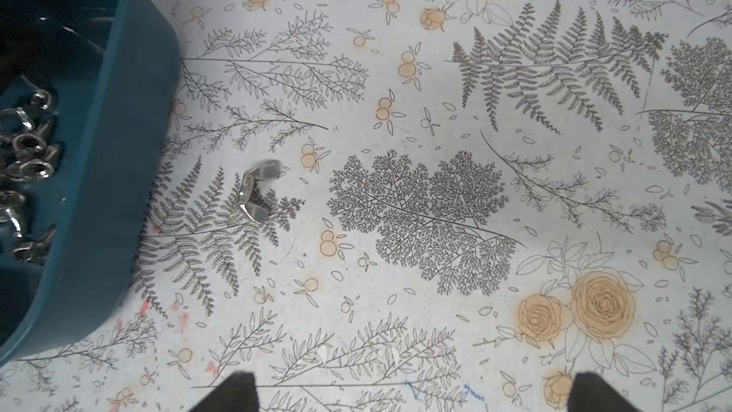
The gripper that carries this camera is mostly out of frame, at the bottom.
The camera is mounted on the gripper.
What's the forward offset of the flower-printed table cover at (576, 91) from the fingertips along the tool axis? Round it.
That'd be 19cm.
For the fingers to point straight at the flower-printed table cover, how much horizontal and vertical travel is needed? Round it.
Slide 11cm to the right and 4cm up.
